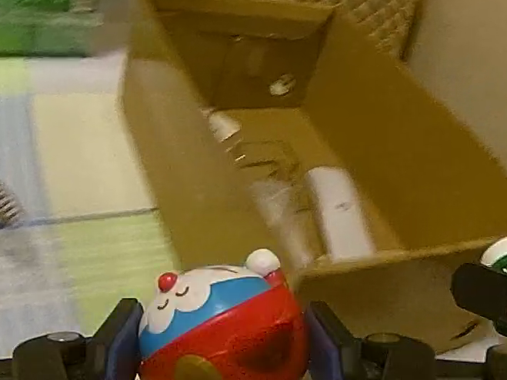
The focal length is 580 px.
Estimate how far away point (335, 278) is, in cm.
27.0
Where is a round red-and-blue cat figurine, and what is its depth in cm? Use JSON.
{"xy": [221, 335], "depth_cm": 12.5}
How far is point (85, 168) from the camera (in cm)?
48.3
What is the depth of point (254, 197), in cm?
29.4
